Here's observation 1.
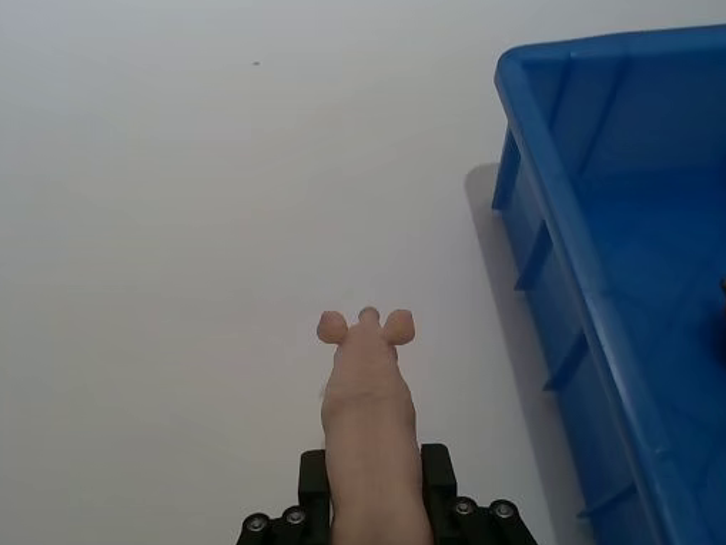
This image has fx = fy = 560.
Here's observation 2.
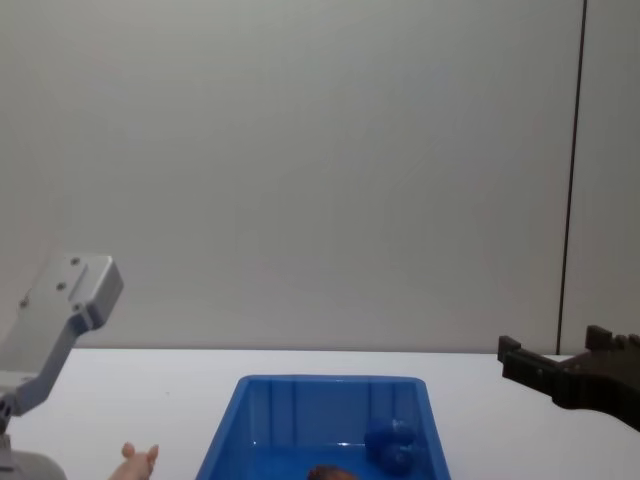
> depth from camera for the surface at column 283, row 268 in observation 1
Estimated at 245 mm.
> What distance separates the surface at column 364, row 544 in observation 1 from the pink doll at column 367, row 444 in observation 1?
About 26 mm apart.
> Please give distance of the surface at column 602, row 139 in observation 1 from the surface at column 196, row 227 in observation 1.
Straight line: 186 mm.
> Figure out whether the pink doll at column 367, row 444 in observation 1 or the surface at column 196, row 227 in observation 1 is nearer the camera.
The pink doll at column 367, row 444 in observation 1 is closer to the camera.
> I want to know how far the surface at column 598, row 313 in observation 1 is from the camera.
The camera is 146 mm from the surface at column 598, row 313 in observation 1.
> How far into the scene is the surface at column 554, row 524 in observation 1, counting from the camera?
It's about 184 mm away.
